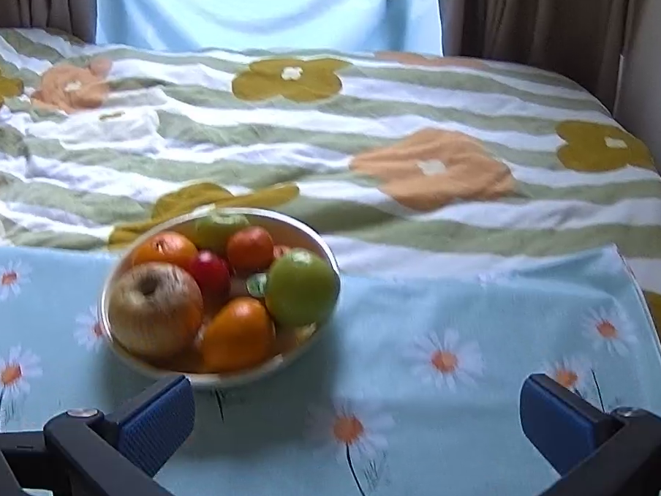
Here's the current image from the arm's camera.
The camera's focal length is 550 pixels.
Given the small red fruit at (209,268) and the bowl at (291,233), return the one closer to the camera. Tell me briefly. The small red fruit is closer.
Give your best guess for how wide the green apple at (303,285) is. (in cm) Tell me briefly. Somewhere near 5.3cm.
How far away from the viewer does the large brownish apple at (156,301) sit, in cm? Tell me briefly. About 37.0cm from the camera.
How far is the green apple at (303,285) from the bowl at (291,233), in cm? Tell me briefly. Around 11.5cm.
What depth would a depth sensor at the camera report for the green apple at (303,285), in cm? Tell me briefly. About 38.3cm from the camera.
